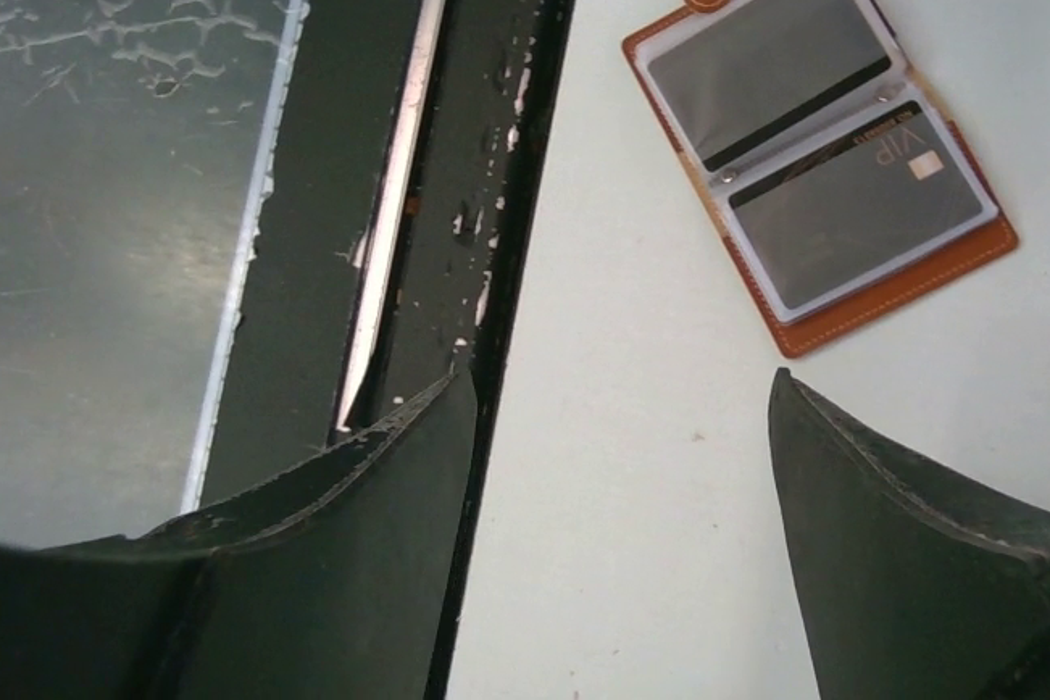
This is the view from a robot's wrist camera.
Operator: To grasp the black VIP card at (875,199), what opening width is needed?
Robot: ~5.7 centimeters
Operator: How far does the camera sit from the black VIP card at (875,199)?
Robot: ~27.6 centimeters
